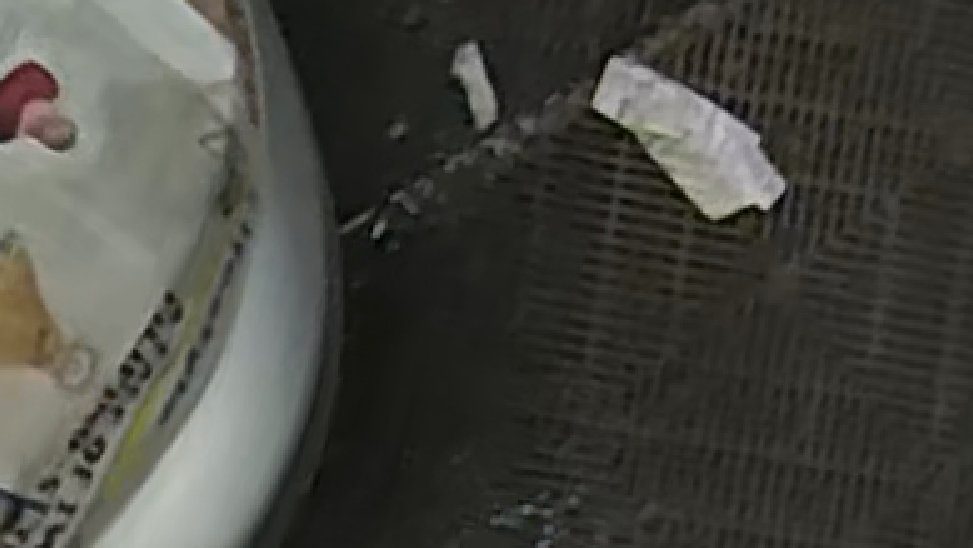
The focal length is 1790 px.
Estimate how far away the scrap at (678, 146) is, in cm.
144.0
